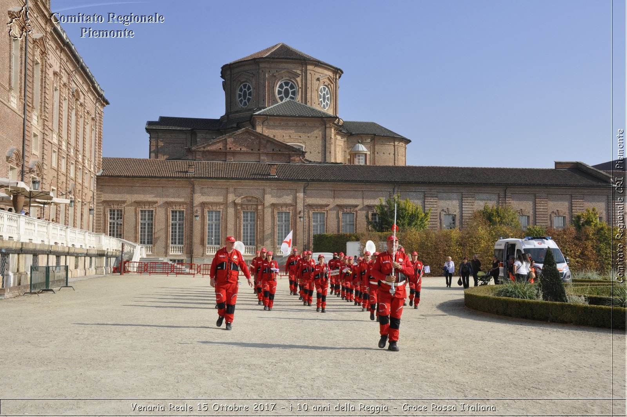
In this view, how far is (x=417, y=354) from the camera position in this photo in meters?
9.93

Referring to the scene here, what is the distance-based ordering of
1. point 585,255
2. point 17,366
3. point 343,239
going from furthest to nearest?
1. point 343,239
2. point 585,255
3. point 17,366

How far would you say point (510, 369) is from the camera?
8711 millimetres

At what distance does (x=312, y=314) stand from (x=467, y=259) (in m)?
27.6

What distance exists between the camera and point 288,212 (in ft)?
173

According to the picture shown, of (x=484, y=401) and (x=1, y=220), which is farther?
(x=1, y=220)

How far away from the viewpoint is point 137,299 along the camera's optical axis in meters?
20.2

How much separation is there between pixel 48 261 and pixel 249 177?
91.2ft

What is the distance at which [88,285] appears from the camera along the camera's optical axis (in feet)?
87.1

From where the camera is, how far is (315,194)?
5294 cm

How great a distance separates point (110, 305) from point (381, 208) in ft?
115

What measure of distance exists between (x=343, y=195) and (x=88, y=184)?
2041 centimetres

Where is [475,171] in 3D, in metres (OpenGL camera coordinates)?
(14.66, 3.32, -56.69)

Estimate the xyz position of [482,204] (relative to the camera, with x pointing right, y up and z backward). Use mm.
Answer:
(14652, 306, -54562)

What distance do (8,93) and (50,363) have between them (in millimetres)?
23131

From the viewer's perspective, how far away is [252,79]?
65.5 meters

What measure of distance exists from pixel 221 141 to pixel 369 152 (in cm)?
2117

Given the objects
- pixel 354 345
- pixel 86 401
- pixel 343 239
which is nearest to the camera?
pixel 86 401

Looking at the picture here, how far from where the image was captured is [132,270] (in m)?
44.3

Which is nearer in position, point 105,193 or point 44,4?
point 44,4

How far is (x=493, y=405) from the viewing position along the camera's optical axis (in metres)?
6.61

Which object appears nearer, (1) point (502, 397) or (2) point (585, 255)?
(1) point (502, 397)

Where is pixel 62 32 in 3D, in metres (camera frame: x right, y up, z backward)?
(-14.45, 10.10, -36.16)
